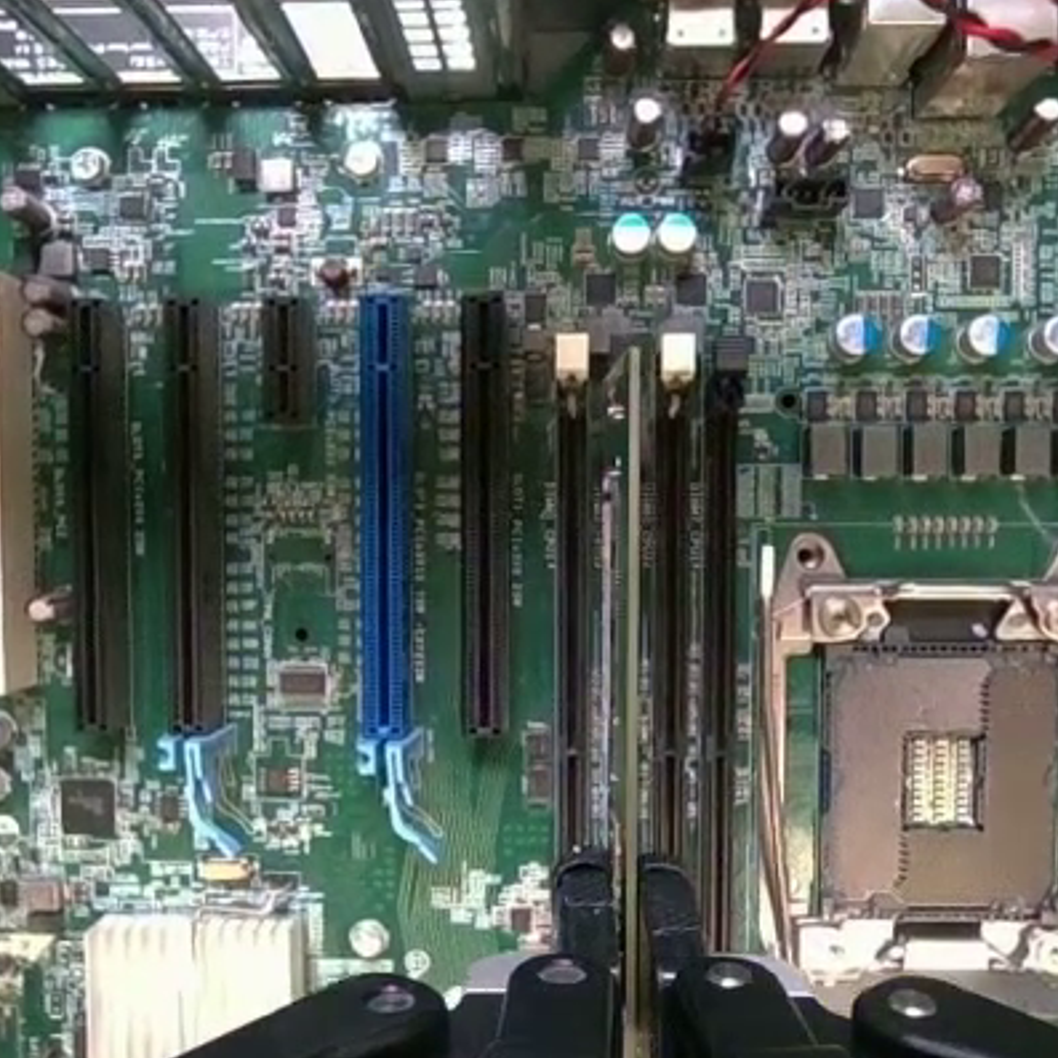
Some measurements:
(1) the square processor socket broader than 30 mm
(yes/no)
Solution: Yes.
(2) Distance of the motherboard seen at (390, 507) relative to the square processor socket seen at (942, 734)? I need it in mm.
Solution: 123
